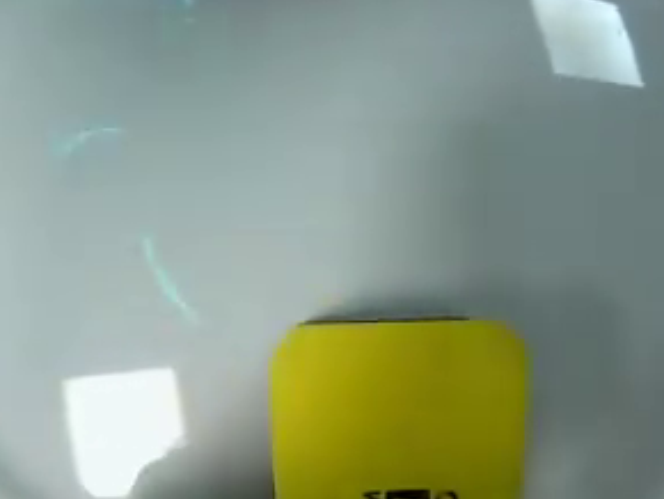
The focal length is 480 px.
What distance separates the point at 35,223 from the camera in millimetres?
115

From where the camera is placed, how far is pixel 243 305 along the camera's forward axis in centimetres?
11.2

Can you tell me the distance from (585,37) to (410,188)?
79 millimetres

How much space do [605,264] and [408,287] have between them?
2.17 inches

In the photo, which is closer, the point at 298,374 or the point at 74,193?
the point at 298,374

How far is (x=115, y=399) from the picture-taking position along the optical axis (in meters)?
0.11

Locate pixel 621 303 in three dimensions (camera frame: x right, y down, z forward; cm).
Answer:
(7.8, 1.1, 11.3)

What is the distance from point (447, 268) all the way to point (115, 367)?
85 mm

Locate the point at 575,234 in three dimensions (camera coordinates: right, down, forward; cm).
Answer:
(6.3, -0.6, 11.5)

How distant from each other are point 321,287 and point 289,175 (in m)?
0.03

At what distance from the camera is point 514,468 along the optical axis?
8.2 centimetres

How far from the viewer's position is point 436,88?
0.396 feet

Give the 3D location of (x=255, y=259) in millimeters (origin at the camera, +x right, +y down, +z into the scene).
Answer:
(-18, 2, 113)

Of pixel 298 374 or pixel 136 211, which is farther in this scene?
pixel 136 211

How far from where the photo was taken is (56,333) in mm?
110

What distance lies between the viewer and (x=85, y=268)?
0.370 ft

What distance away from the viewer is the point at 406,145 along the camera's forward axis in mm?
118

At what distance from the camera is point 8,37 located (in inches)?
4.90

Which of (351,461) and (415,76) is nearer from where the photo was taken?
(351,461)
